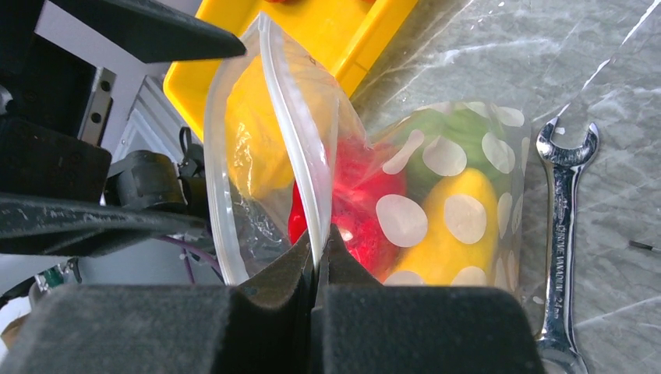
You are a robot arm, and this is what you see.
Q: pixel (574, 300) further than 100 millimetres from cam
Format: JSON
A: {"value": true}
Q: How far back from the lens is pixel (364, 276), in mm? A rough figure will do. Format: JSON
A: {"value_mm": 86}
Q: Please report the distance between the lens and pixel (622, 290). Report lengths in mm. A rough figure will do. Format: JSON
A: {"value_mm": 252}
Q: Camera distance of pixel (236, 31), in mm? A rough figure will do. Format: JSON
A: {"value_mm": 473}
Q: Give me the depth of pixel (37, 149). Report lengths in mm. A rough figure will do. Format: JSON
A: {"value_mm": 160}
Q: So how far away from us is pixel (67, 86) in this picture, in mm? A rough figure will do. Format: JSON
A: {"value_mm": 184}
